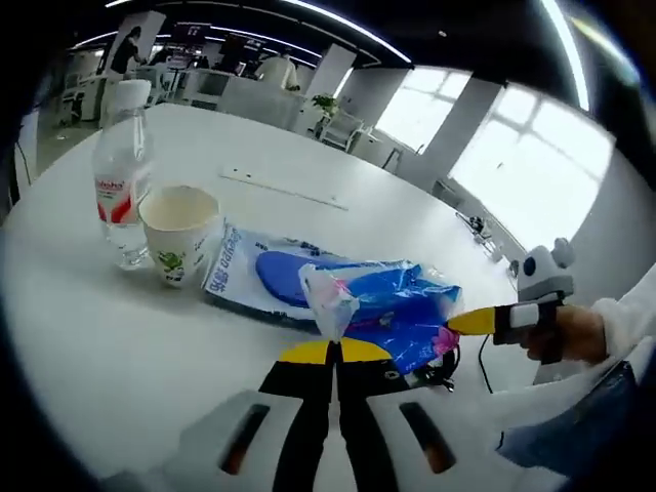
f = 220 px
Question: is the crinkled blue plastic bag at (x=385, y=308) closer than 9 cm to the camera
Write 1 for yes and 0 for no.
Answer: 0

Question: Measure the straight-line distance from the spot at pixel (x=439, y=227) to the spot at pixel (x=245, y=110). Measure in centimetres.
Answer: 107.3 cm.

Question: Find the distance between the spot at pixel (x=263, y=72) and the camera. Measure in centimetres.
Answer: 183.4 cm.

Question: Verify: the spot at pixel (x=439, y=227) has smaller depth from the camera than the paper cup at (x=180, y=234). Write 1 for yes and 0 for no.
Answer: 0

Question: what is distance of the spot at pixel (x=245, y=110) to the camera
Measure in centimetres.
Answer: 88.9 cm.

